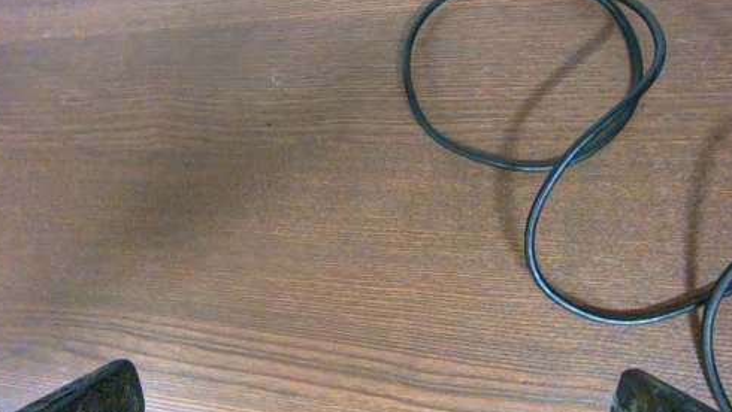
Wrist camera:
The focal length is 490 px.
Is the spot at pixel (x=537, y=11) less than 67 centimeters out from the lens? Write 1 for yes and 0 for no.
1
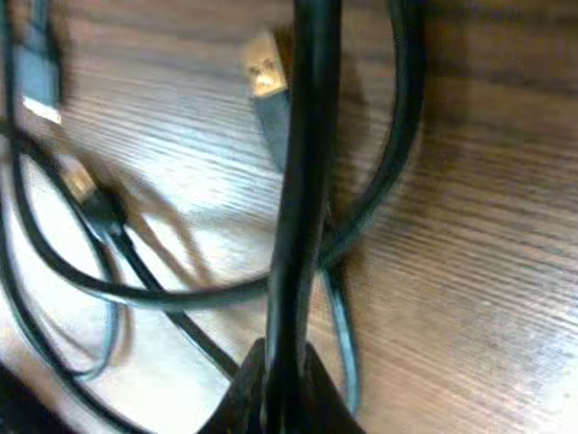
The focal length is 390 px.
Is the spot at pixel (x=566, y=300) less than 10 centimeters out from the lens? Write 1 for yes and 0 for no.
1
